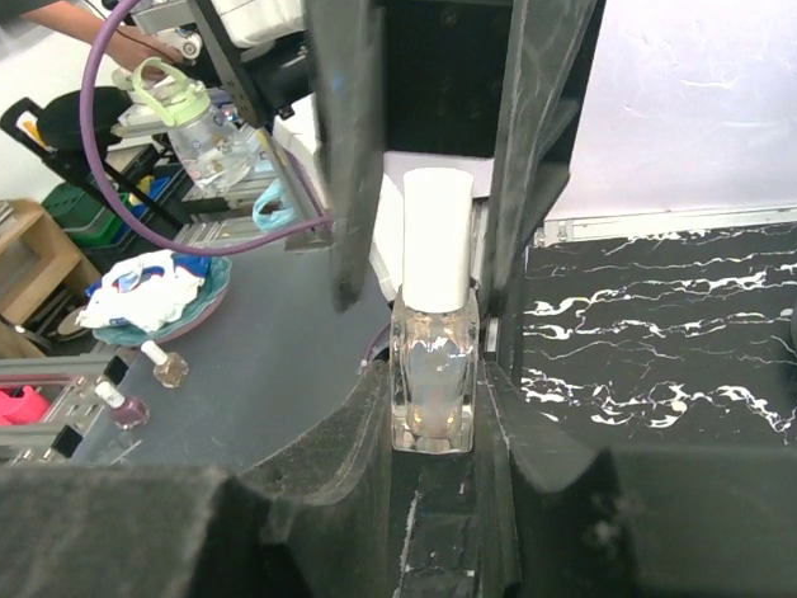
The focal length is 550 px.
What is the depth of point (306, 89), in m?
0.480
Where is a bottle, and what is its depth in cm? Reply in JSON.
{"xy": [170, 366], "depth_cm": 68.5}
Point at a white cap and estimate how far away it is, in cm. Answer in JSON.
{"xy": [435, 186], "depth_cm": 11.8}
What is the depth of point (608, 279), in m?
0.666
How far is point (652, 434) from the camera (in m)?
0.511
